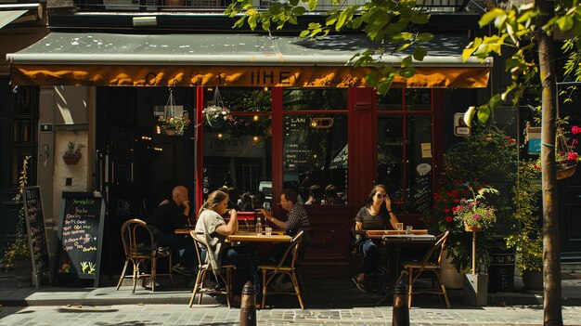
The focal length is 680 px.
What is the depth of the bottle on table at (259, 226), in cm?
872.7
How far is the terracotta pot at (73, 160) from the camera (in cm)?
993.8
